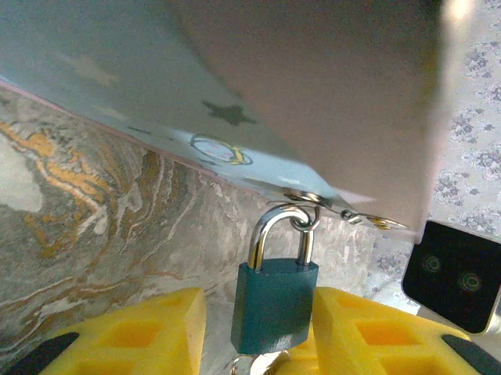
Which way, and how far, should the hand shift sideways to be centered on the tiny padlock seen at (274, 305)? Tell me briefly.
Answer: 0.005 metres to the right or so.
